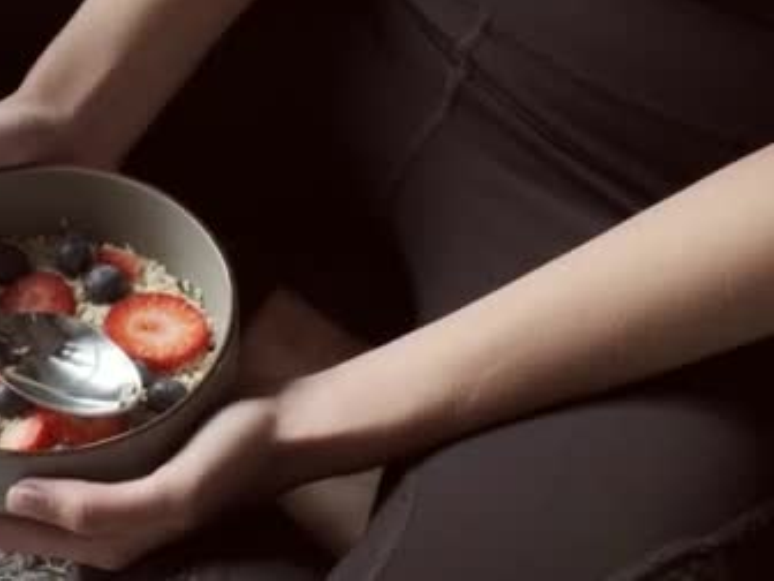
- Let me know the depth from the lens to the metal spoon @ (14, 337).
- Roughly 99.7 centimetres.
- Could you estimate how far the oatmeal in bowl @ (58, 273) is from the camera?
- I'd say 102.9 centimetres.
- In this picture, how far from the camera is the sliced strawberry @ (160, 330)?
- Close to 99.5 centimetres.
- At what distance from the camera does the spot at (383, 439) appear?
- The camera is 96.8 centimetres from the spot at (383, 439).
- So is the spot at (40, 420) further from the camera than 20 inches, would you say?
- yes
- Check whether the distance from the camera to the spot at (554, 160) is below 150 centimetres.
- yes
